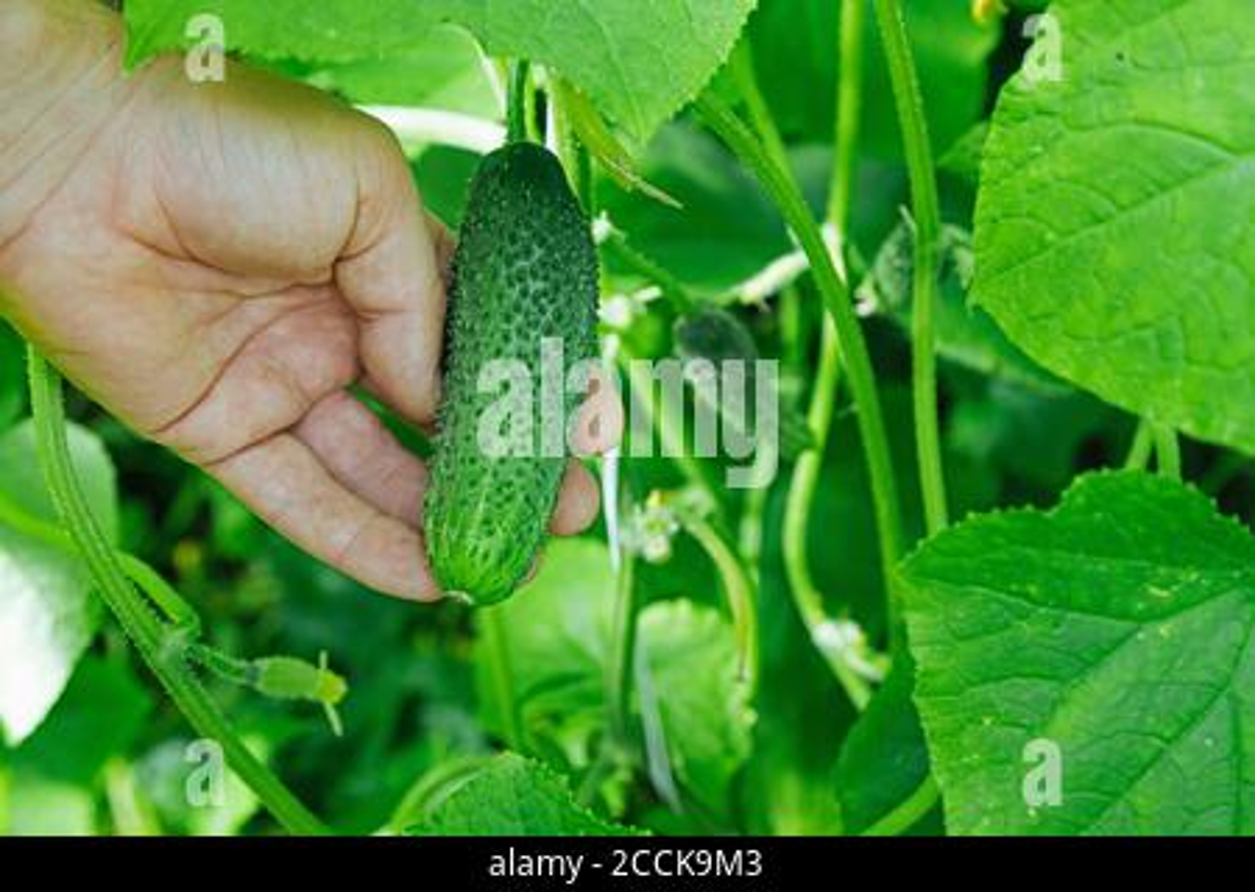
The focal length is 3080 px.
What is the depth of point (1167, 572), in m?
0.767
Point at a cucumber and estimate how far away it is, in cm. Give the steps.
Pixel: (486, 327)
Endpoints: (475, 600), (536, 149)
Apparent span = √((536 - 475)² + (600 - 149)²) = 455 px
True span ≈ 11.3 cm
Depth = focal length · true span / apparent span = 3080 · 11.3 / 455 = 76.5 cm
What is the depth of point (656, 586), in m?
1.063
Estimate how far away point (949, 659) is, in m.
0.759
